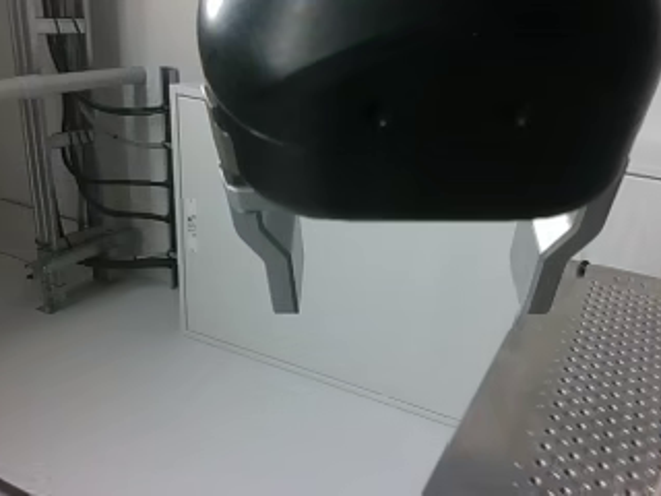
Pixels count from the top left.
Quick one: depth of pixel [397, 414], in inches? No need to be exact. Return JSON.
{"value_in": 60}
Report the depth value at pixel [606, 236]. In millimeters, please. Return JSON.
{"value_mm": 1200}
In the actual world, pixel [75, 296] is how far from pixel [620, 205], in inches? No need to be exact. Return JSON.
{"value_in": 63}
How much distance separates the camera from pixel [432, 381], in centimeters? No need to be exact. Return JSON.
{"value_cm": 149}
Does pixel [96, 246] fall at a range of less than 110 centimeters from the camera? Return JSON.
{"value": false}
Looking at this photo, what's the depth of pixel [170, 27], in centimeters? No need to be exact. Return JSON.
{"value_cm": 180}
